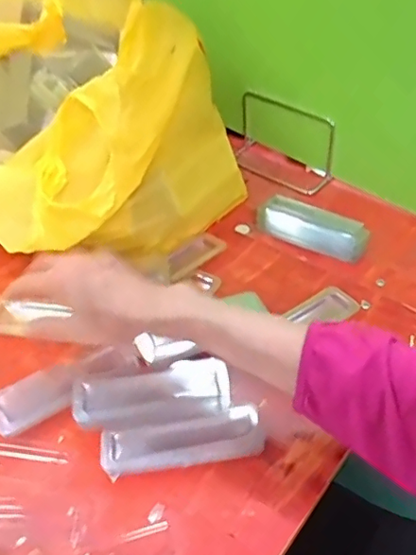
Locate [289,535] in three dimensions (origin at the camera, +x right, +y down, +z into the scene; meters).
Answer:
(0.066, 0.210, 0.413)

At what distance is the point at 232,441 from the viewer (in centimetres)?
47.5

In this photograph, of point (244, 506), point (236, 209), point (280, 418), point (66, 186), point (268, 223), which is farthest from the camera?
point (236, 209)

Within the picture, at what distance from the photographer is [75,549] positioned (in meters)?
0.41

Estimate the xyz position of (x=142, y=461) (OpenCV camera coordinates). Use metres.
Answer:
(-0.057, 0.160, 0.459)

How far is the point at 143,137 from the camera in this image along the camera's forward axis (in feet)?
1.94

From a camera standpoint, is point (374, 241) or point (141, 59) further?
point (374, 241)

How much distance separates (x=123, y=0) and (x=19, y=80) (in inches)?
7.04

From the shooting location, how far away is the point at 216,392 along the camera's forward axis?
0.49 m

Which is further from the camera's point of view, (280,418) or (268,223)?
(268,223)

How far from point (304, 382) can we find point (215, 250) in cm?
29.8

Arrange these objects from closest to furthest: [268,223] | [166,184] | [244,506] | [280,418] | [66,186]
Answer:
[244,506]
[280,418]
[66,186]
[166,184]
[268,223]

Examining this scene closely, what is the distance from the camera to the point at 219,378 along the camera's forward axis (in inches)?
19.64

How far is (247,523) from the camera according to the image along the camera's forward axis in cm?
42.1

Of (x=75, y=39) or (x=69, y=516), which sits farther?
(x=75, y=39)

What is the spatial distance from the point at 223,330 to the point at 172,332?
44mm

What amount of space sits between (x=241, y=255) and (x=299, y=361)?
276 millimetres

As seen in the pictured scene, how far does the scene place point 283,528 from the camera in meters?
0.42

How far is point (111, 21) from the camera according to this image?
0.71m

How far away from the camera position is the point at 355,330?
0.41 meters

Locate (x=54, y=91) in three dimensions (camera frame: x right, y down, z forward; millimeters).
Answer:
(-176, -211, 703)

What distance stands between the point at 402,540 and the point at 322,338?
0.26 meters

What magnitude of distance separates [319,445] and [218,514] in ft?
0.36
